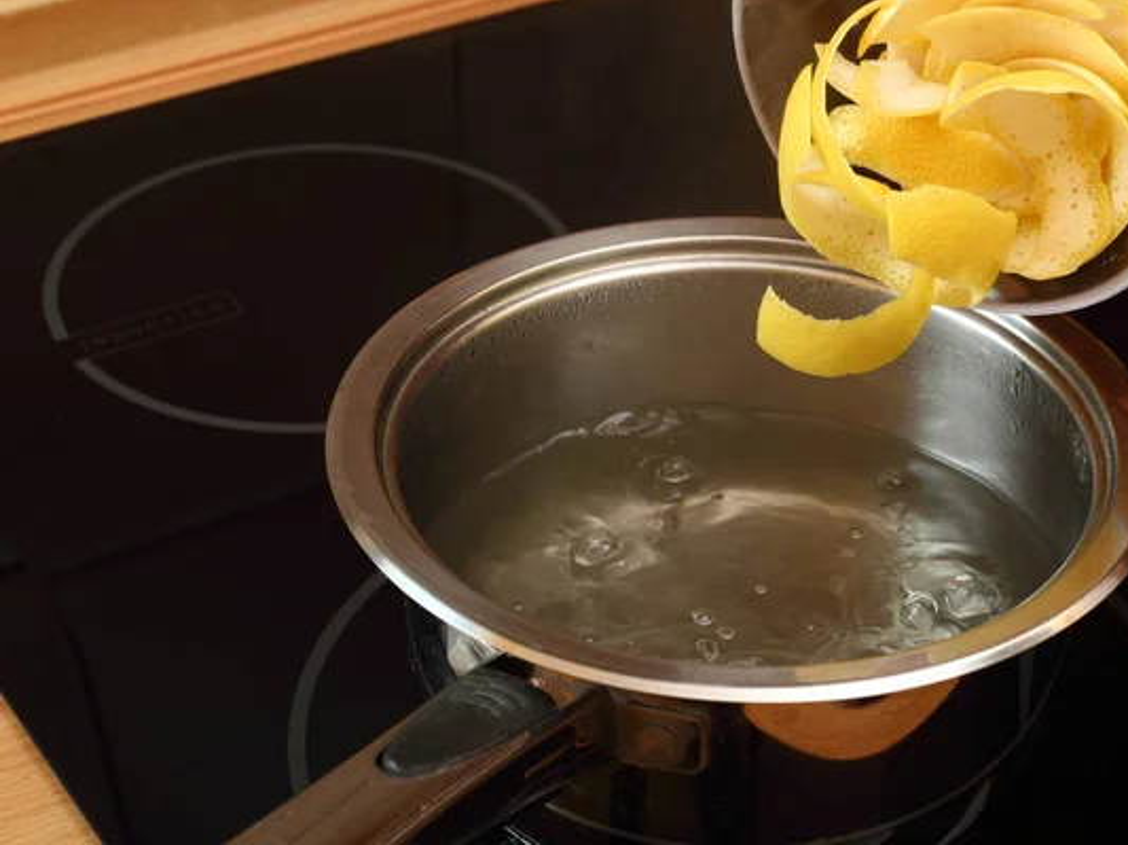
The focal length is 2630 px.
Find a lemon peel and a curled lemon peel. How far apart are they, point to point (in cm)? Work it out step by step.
Lemon peel: pixel (1021, 43), depth: about 61.6 cm
Curled lemon peel: pixel (845, 333), depth: about 62.8 cm
Difference across the image: about 7.9 cm
Depth difference = 62.8 - 61.6 = 1.2 cm
Total distance = sqrt(difference across the image^2 + depth difference^2) = sqrt(7.9^2 + 1.2^2) = 8.0 cm
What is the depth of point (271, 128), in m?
0.841
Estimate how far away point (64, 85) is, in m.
0.832
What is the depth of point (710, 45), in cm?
89.1
